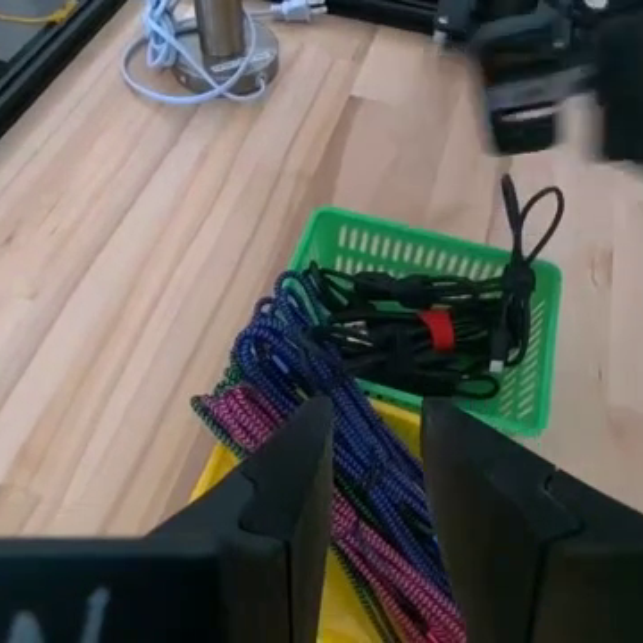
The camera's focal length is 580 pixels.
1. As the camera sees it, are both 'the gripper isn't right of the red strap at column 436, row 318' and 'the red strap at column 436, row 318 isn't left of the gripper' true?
yes
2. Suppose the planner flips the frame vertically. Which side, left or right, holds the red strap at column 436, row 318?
right
